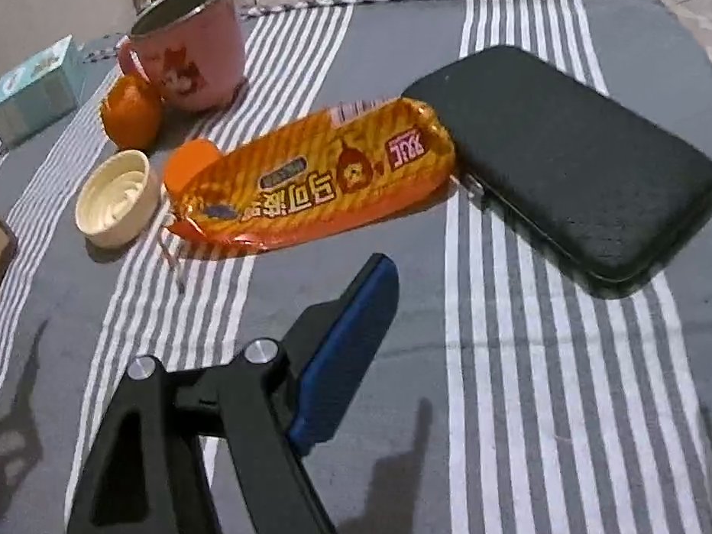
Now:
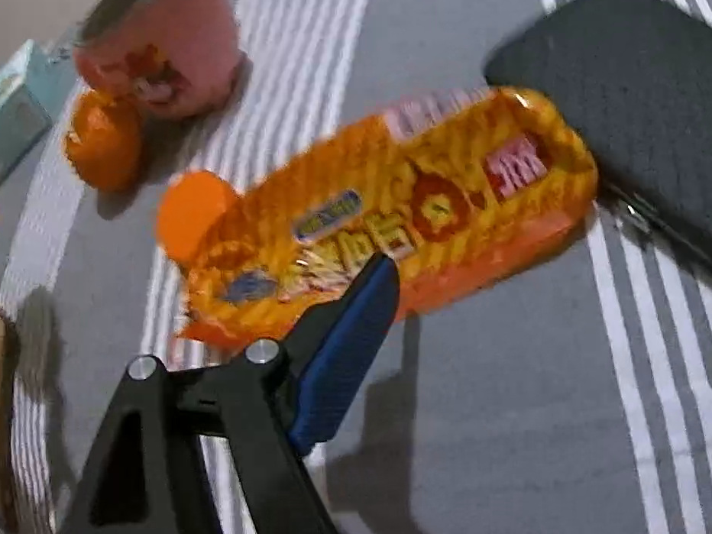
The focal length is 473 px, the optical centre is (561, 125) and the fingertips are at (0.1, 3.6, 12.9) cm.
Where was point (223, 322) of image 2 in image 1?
[197, 223]
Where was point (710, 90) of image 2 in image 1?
[557, 115]
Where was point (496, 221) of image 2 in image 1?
[388, 182]
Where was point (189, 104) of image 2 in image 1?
[201, 100]
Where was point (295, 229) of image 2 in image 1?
[260, 180]
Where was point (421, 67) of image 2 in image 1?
[366, 92]
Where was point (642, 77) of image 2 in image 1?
[506, 103]
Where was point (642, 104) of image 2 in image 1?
[501, 119]
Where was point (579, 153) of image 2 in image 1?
[444, 140]
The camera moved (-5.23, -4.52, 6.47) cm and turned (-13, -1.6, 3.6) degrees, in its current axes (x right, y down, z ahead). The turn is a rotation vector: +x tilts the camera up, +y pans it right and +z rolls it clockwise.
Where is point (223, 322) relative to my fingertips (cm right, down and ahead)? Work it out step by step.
In image 1: (197, 223)
Lens distortion: too large to triangulate
Depth by eye ≈ 10.9 cm
Right of the camera ≈ -10.5 cm
Down from the camera ≈ 6.1 cm
Offset = (right, down, depth) − fingertips = (-10.5, 6.1, 10.9) − (0.1, 3.6, 12.9) = (-10.6, 2.5, -2.0) cm
Between the fingers? no
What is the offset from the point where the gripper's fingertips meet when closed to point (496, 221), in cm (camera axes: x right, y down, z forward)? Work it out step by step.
In image 1: (388, 182)
Lens distortion: small
Corrected for the turn = (388, 182) rotated by (13, 1.6, -3.6) degrees = (404, 84)
Disparity in y = 84 − 221 = -137 px
Pixels from centre = 84 − 125 = -41 px
Depth = (focal length × move down − pixels from centre × move ahead) ÷ disparity = (473 × (-4.52) − (-41) × 6.47) ÷ (-137) = (-2137.96 − (-265.27)) ÷ (-137) = -1872.69 ÷ (-137) = 13.7 cm
Right of the camera = (x − centre x) × depth ÷ focal length = (496 − 561) × 13.7 ÷ 473 = -1.9 cm
Down from the camera = (y − centre y) × depth ÷ focal length = (221 − 125) × 13.7 ÷ 473 = 2.8 cm
Offset = (right, down, depth) − fingertips = (-1.9, 2.8, 13.7) − (0.1, 3.6, 12.9) = (-2.0, -0.8, 0.8) cm
Between the fingers? maybe
